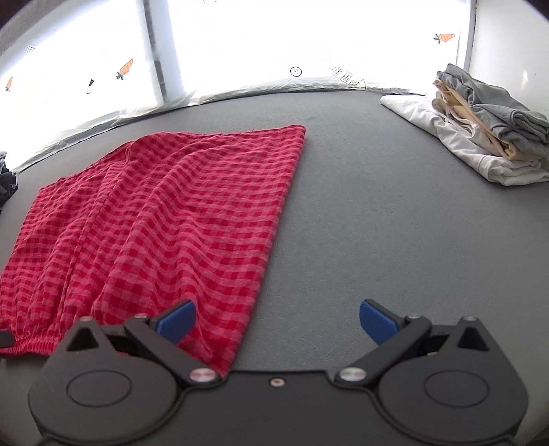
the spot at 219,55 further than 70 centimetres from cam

Nope.

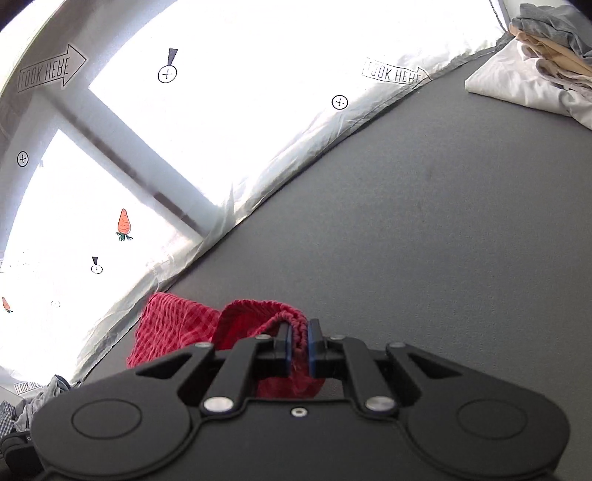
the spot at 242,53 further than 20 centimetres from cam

Yep.

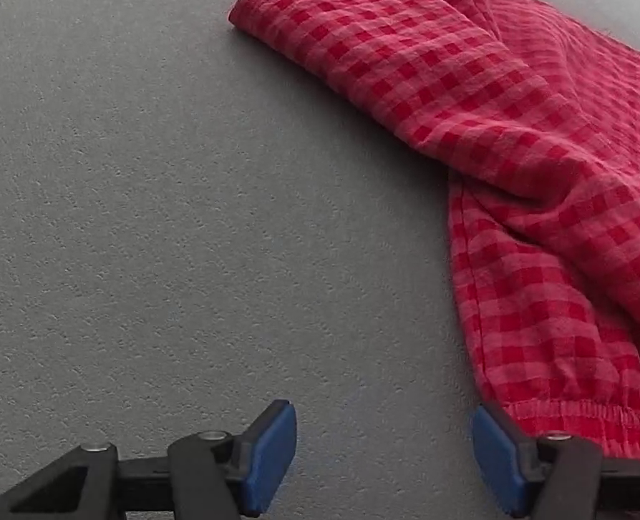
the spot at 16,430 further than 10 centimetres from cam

Yep.

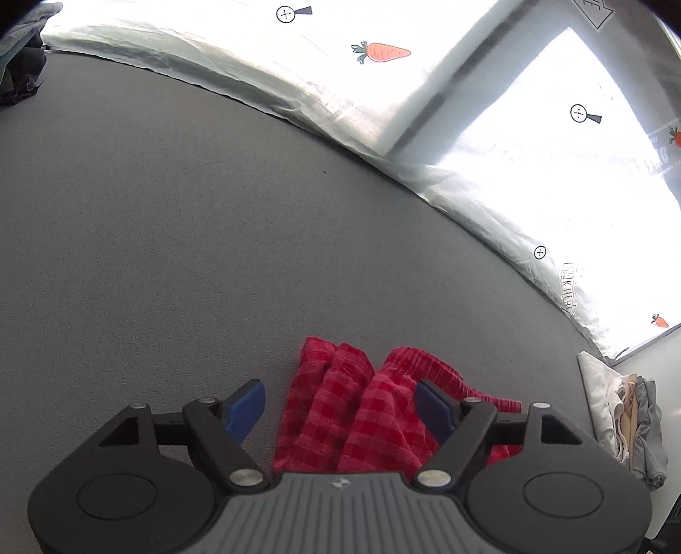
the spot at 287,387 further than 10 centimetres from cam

Yep.

